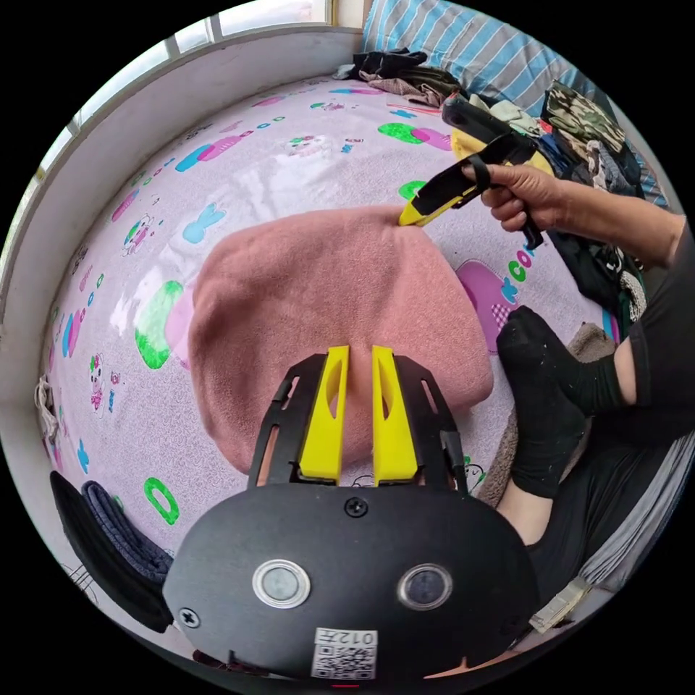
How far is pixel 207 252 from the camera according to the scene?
0.321 meters

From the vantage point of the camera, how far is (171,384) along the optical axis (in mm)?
276

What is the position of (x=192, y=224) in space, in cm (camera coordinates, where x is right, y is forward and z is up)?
(-36.6, 33.2, 29.7)

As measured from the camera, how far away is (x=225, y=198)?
1.127ft

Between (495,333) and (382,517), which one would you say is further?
(495,333)

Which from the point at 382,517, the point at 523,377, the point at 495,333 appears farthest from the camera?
the point at 495,333

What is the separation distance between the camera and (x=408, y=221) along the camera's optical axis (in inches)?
9.08

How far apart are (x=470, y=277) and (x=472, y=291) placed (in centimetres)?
2.8

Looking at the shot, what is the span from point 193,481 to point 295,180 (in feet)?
2.098

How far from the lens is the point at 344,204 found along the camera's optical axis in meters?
0.337

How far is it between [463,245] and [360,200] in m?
0.223

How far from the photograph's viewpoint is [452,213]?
34.4cm

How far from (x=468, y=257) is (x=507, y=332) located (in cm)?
18.0

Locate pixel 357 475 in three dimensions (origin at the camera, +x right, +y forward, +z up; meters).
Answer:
(0.012, 0.263, -0.178)

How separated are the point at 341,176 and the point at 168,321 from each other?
471 mm

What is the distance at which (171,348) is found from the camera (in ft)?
0.939

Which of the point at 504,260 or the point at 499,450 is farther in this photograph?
the point at 504,260

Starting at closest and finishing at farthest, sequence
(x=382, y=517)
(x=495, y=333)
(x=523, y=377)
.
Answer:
(x=382, y=517), (x=523, y=377), (x=495, y=333)

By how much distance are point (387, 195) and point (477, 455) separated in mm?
519

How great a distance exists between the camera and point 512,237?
13.57 inches

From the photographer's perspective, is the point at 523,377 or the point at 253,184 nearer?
the point at 523,377

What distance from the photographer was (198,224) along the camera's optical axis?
1.086 feet

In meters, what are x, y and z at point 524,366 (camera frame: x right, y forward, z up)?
(0.235, 0.213, -0.019)
